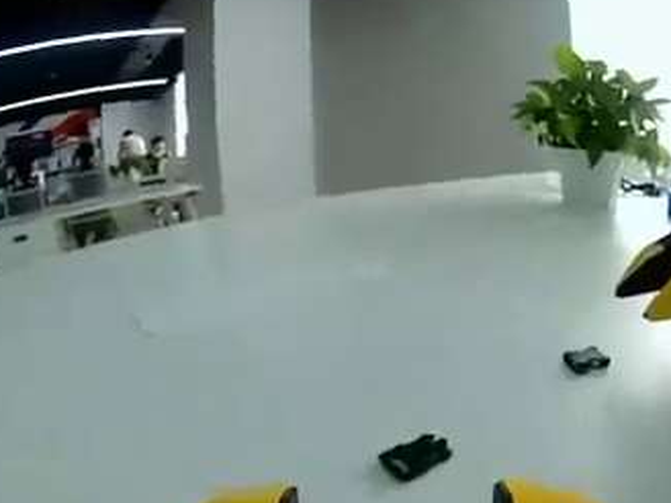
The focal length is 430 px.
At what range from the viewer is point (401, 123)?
9.197 feet

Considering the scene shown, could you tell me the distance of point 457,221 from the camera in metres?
0.685

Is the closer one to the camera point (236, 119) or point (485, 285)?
point (485, 285)

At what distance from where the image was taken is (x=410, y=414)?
21.7 centimetres

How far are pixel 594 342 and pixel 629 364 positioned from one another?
3.7 centimetres

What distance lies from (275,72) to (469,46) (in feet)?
3.873

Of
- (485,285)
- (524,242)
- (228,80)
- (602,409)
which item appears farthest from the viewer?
(228,80)

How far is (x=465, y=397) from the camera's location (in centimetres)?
22.6

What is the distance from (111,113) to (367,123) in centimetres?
318.4

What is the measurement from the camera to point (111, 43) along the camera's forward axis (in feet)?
12.654

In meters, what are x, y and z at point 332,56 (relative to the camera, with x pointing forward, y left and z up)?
(3.146, 0.052, 1.521)

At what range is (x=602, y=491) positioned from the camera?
138 mm

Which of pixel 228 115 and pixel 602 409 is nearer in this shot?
pixel 602 409

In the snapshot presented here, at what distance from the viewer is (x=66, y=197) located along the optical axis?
296.0cm

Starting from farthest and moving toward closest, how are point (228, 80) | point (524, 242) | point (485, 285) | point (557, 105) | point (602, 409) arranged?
point (228, 80), point (557, 105), point (524, 242), point (485, 285), point (602, 409)

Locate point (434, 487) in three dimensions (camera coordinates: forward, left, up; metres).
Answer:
(0.163, -0.041, -0.101)

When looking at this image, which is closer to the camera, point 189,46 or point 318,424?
point 318,424

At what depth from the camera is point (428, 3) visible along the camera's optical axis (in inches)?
95.60

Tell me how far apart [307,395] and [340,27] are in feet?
10.886

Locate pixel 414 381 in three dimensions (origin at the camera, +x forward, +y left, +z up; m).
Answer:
(0.249, -0.046, -0.077)

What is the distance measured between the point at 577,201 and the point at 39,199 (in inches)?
135.99

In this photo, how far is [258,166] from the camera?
2601mm

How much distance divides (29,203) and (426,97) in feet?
9.854
